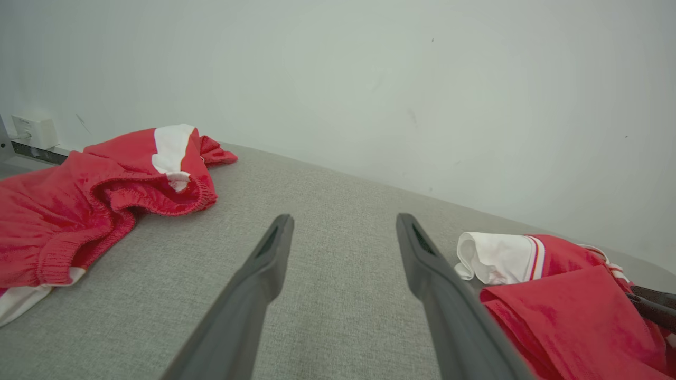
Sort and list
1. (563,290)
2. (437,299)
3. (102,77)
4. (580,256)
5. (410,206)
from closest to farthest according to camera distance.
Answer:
1. (437,299)
2. (563,290)
3. (580,256)
4. (410,206)
5. (102,77)

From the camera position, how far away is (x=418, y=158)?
0.673 metres

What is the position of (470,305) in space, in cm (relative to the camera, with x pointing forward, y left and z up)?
(6.2, -3.2, -3.0)

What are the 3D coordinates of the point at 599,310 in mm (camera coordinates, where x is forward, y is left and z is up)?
(224, -240, -117)

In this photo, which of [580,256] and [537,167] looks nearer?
[580,256]

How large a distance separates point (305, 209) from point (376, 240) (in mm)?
86

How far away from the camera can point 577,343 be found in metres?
0.195

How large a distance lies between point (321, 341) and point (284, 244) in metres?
0.126

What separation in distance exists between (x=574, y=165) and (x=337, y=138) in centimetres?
61.3

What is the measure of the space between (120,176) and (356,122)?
50.6 cm

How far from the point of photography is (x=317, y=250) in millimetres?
245

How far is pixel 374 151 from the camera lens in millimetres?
670

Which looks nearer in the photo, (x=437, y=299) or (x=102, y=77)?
(x=437, y=299)

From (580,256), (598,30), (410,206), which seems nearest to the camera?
(580,256)

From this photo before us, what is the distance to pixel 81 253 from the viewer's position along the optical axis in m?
0.177

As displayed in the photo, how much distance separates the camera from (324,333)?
18.3 cm

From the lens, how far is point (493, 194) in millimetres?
711

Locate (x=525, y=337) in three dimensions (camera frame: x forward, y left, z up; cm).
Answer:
(19.4, -14.6, -12.0)

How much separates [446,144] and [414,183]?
131mm

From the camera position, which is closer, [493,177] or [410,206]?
[410,206]

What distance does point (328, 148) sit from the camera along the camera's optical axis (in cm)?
67.6

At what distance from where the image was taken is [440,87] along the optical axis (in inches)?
23.08

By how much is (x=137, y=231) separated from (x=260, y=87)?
0.479 m
